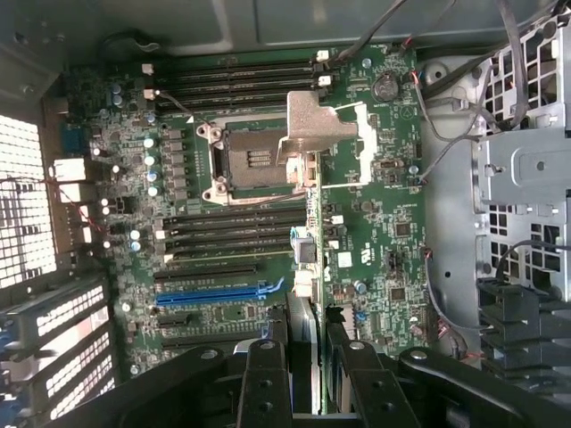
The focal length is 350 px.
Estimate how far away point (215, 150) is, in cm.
30.2
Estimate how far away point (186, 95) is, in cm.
29.9
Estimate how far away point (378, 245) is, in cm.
31.4
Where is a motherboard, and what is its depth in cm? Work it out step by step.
Position in the image: (219, 222)
Edges: (94, 222), (422, 195)
Size in pixels = sqrt((422 - 94)**2 + (222 - 195)**2) = 329 px
Physical size ~ 28.8 cm
Distance = focal length * physical size / size in pixels = 350 * 28.8 / 329 = 30.6 cm
